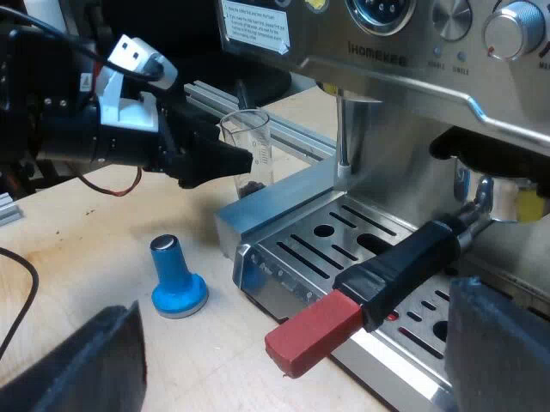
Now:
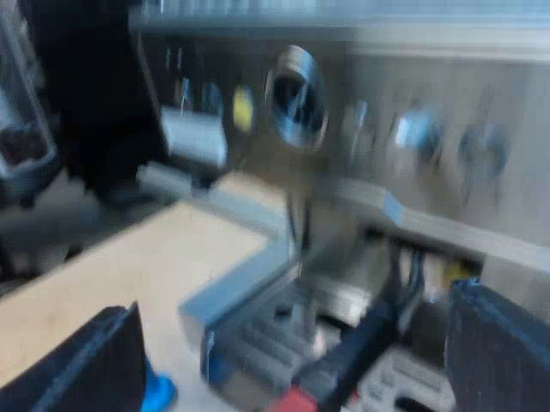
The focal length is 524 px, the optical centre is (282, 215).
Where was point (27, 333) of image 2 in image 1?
[64, 226]
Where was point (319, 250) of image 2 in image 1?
[369, 174]
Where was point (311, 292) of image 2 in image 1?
[355, 215]
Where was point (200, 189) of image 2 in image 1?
[248, 110]
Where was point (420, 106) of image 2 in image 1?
out of view
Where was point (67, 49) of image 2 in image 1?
out of view
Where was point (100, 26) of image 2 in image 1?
out of view
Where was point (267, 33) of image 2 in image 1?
out of view
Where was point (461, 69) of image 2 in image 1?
out of view
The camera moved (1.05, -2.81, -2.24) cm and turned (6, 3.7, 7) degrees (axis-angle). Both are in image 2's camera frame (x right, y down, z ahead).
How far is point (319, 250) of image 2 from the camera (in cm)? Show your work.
In image 1: (369, 174)
Lens distortion: small
Corrected for the turn = (369, 174) rotated by (-6, -3.7, -7) degrees = (332, 221)
Shift in y = 221 - 250 = -29 px
Pixels from centre = 221 - 215 = 6 px
Depth = (focal length * move down - pixels from centre * move ahead) / shift = (524 * (-2.81) - 6 * (-2.24)) / (-29) = (-1472.44 - (-13.44)) / (-29) = -1459 / (-29) = 50.3 cm
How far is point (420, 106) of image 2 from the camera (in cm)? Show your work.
In image 1: out of view, so can't triangulate
Depth by eye: about 22.1 cm
